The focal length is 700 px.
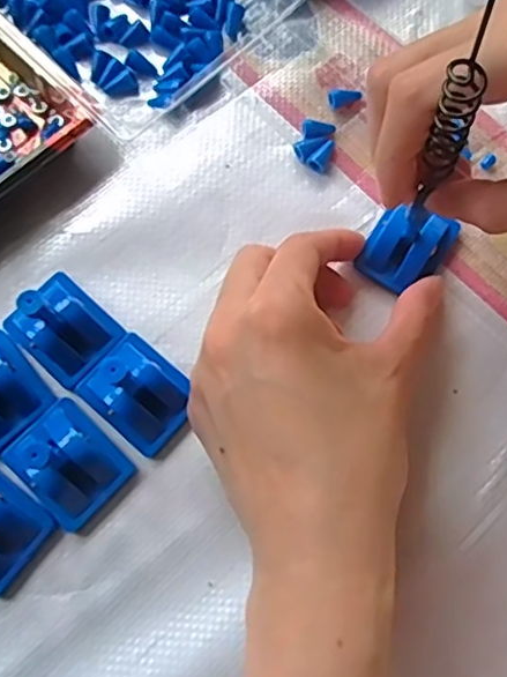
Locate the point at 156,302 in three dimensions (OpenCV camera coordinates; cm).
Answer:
(-4.2, -1.7, 32.0)

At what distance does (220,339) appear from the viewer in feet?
0.843

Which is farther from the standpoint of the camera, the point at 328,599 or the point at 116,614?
the point at 116,614

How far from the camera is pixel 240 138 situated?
0.337 metres

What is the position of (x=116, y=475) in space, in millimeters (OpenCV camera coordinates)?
(-54, 53, 297)

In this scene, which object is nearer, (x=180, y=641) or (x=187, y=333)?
(x=180, y=641)

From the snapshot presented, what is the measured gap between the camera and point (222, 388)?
0.257 m

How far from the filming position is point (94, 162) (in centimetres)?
33.7

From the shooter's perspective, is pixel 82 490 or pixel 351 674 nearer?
pixel 351 674

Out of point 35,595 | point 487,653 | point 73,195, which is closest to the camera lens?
point 487,653

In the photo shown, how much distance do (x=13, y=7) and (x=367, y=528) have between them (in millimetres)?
315

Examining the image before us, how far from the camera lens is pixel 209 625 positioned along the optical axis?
28.0 centimetres

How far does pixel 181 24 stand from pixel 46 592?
26.7 centimetres

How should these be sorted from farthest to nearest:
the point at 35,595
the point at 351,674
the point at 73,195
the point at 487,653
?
the point at 73,195, the point at 35,595, the point at 487,653, the point at 351,674

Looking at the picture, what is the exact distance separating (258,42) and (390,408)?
0.209m

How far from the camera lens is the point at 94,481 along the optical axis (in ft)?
0.963

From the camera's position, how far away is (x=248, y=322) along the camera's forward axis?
0.245 meters

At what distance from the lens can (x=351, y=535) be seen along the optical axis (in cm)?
23.1

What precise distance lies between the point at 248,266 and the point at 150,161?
89mm

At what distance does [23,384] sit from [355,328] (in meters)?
0.141

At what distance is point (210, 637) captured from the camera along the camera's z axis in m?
0.279

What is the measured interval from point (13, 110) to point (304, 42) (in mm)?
149

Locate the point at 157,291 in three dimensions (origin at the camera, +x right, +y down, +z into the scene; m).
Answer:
(-0.042, -0.022, 0.321)
